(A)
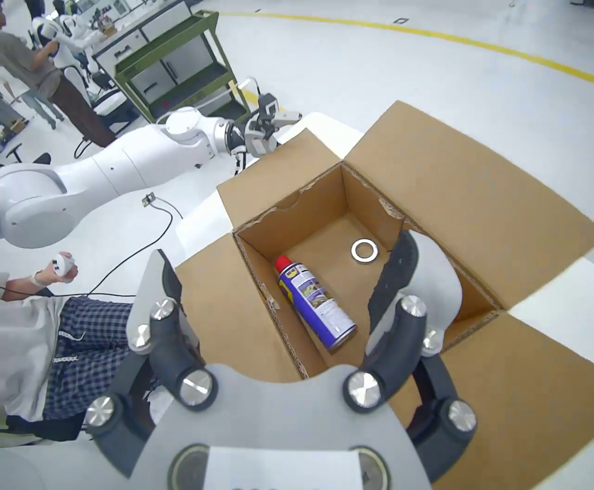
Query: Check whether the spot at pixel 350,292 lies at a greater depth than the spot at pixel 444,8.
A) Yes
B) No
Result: B
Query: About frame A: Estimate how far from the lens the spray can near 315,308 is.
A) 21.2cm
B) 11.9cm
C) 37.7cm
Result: C
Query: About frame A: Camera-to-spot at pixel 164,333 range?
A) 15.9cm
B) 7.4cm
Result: B
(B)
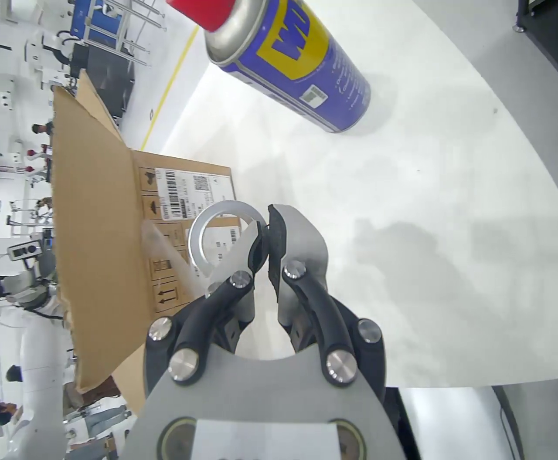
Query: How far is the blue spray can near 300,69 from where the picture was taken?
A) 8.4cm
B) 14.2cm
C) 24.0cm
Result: B
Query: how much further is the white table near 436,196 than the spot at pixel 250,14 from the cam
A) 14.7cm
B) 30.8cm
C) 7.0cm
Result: C
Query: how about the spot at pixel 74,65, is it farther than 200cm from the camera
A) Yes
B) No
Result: A
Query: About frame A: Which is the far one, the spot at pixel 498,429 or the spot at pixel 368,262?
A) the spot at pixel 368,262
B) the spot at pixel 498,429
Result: A
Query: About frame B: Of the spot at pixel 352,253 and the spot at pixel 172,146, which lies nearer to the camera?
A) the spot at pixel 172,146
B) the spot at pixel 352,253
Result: B
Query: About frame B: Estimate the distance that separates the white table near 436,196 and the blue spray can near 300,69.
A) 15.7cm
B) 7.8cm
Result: A
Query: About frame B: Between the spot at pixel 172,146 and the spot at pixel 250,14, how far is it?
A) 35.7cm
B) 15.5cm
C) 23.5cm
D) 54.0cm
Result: D
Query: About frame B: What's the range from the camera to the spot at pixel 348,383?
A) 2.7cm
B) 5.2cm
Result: B
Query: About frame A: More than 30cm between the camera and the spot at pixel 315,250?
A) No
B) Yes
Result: B
